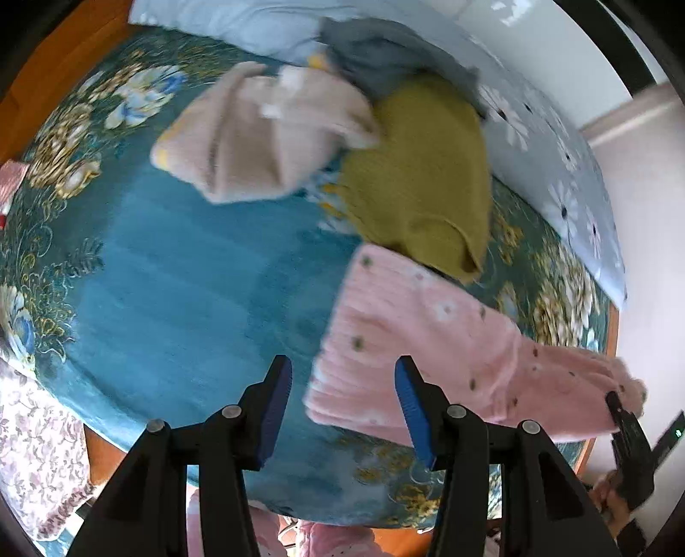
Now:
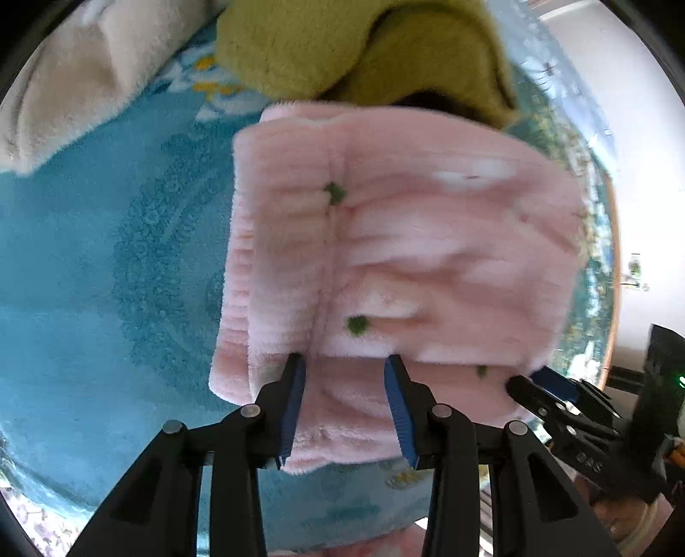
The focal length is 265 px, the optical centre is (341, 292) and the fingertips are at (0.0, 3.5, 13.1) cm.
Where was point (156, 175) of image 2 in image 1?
[290, 249]
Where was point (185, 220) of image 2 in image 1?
[301, 280]
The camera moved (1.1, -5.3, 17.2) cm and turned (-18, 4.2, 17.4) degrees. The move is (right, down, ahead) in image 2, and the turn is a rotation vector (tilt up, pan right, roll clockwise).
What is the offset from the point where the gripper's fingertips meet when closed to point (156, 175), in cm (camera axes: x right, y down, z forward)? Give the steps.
Match in image 1: (290, 249)
Lens distortion: too large to triangulate
Estimated depth: about 14.4 cm
Right of the camera: about -13.6 cm
Down from the camera: about -8.5 cm
From the fingertips = (right, down, depth) - fingertips = (-13.6, -8.5, 14.4) - (0.0, 3.5, 13.1) = (-13.6, -12.0, 1.3) cm
Between the fingers? no
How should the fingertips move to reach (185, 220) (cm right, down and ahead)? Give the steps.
Match in image 1: (301, 280)
Lens distortion: too large to triangulate
Estimated depth: about 15.3 cm
Right of the camera: about -10.7 cm
Down from the camera: about -4.9 cm
From the fingertips = (right, down, depth) - fingertips = (-10.7, -4.9, 15.3) - (0.0, 3.5, 13.1) = (-10.7, -8.4, 2.2) cm
Between the fingers? no
